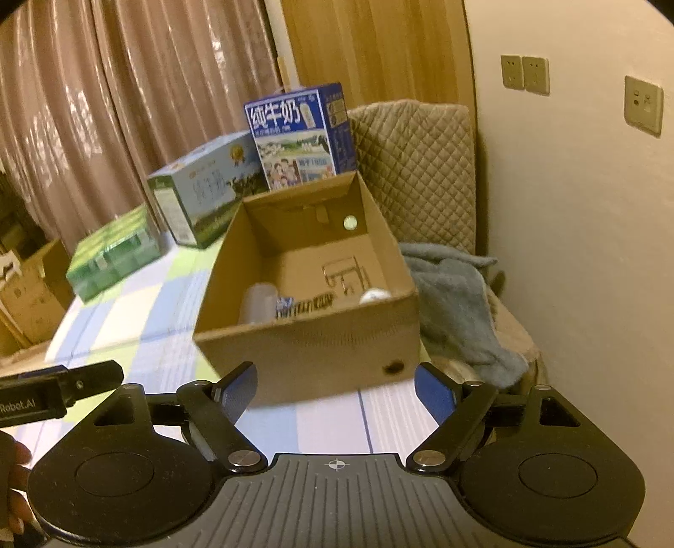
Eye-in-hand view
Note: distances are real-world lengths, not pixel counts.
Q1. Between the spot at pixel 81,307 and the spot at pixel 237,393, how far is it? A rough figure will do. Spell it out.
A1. Thirty-three inches

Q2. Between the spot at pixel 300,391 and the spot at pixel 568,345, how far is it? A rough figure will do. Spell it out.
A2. Twenty-nine inches

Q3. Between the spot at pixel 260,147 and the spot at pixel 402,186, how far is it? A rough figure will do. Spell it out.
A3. Fifteen inches

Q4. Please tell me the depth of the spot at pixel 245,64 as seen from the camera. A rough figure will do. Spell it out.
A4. Forty-eight inches

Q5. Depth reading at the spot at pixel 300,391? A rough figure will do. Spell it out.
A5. Thirteen inches

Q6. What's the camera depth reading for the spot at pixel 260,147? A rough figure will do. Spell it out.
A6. Twenty-eight inches

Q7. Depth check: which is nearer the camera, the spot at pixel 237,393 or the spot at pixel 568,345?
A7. The spot at pixel 237,393

